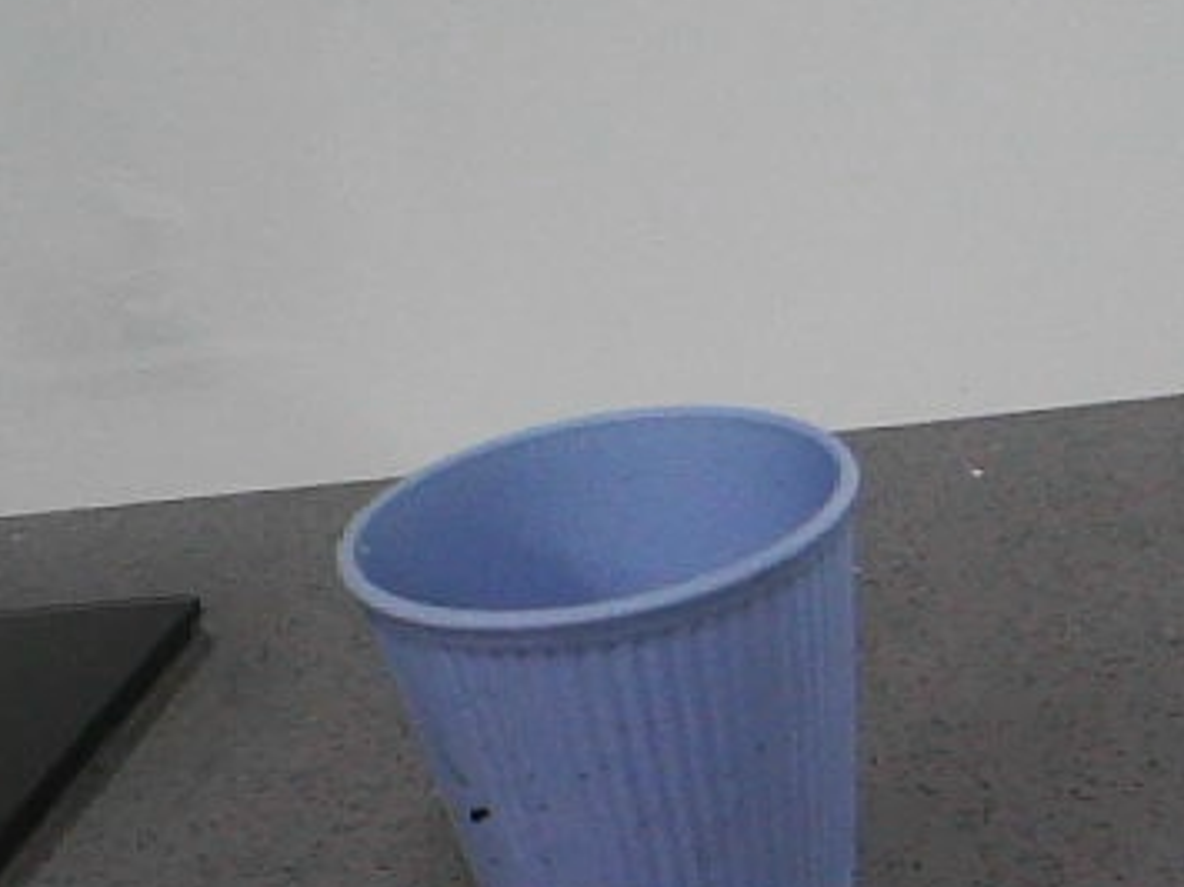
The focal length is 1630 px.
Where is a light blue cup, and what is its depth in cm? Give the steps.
Location: (698, 841)
Edge pixels: (455, 814), (854, 637)
Size in the image = sqrt((854 - 455)^2 + (814 - 637)^2) = 436 px
Real size ≈ 6.8 cm
Depth = focal length * real size / size in the image = 1630 * 6.8 / 436 = 25.4 cm
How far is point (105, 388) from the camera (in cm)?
58.3
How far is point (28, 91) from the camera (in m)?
0.54
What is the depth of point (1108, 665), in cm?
40.3
